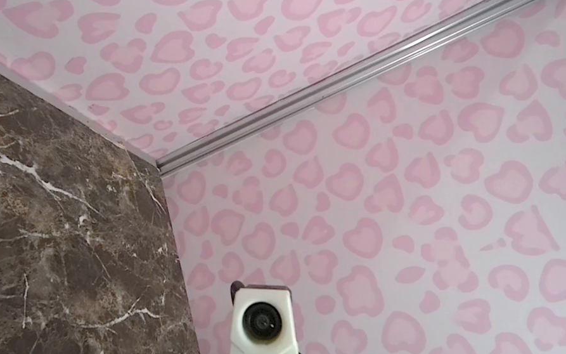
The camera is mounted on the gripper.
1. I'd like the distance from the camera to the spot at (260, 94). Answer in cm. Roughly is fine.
87
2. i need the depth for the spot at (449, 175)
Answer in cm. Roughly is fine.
84
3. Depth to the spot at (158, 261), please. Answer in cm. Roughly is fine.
75
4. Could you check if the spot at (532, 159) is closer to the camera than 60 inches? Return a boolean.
True
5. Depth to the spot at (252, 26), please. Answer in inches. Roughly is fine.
27
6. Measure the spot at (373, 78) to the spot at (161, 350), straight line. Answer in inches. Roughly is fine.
25
